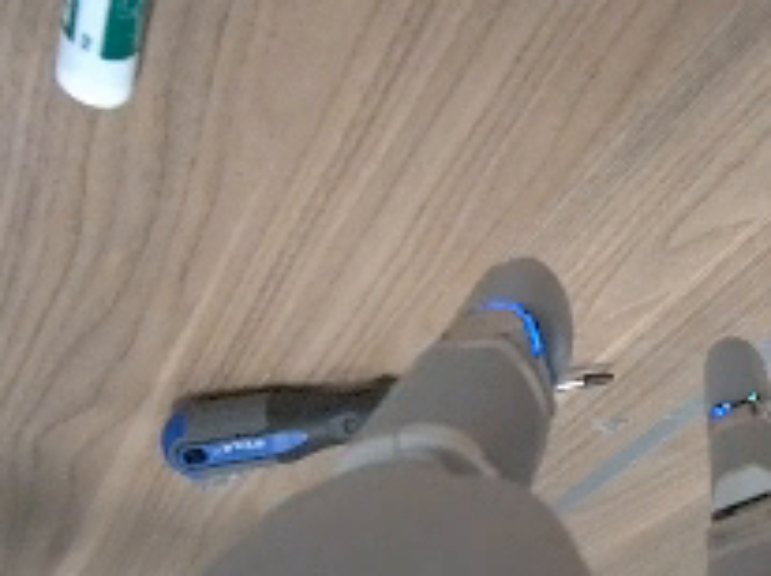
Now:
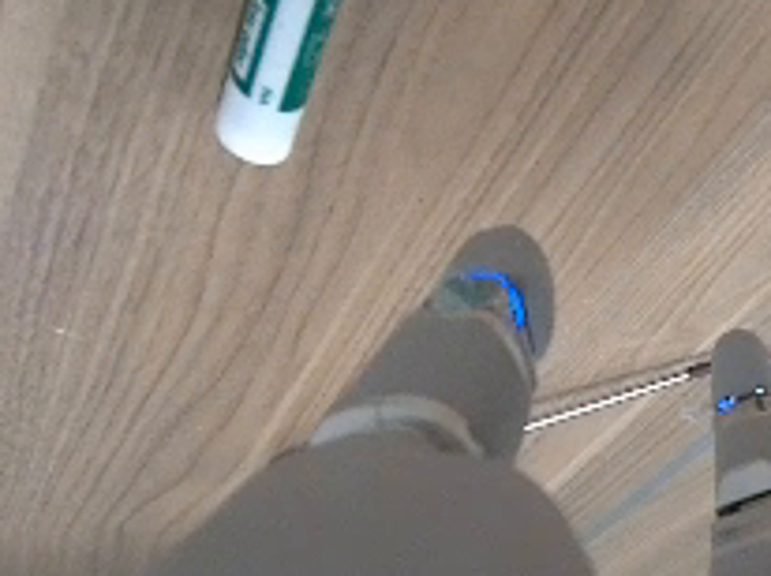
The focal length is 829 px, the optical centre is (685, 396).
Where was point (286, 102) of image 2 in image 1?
[107, 51]
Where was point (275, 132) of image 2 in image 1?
[102, 78]
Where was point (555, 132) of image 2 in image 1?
[406, 119]
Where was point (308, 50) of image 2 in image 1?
[120, 5]
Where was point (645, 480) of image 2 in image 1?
[568, 487]
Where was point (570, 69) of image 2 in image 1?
[409, 59]
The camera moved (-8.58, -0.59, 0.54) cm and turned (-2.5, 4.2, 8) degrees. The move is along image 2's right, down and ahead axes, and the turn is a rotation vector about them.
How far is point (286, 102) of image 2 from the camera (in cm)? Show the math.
Same point in image 1: (107, 51)
Lens distortion: small, but non-square pixels can throw off triangulation
Depth by eye ≈ 20.4 cm
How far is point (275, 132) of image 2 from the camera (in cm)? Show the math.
Same point in image 1: (102, 78)
Lens distortion: small, but non-square pixels can throw off triangulation
Depth by eye ≈ 21.0 cm
